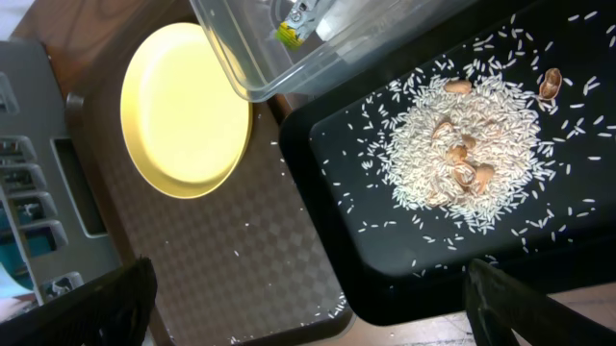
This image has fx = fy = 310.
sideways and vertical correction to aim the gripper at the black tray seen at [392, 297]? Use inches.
2.9 in to the right and 5.5 in down

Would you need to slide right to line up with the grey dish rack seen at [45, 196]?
Nope

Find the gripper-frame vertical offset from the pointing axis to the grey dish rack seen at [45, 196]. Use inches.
4.7 in down

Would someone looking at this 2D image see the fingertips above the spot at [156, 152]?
Nope

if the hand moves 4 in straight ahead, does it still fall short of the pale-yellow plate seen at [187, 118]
Yep

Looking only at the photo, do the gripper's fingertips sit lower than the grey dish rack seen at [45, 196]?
Yep

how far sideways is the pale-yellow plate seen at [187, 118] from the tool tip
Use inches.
5.3 in to the left

